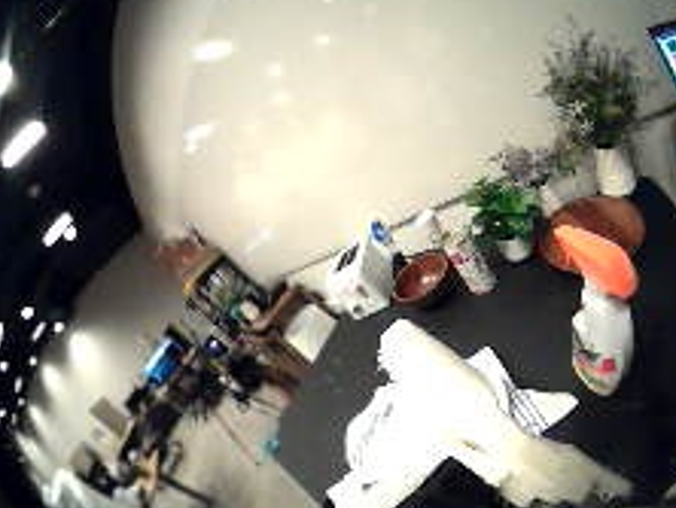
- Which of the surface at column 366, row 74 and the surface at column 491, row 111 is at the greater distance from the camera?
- The surface at column 366, row 74.
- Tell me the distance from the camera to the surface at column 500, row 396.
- 25.7 cm.
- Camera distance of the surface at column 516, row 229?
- 39.3 cm.
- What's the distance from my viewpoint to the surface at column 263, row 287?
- 228.7 cm.
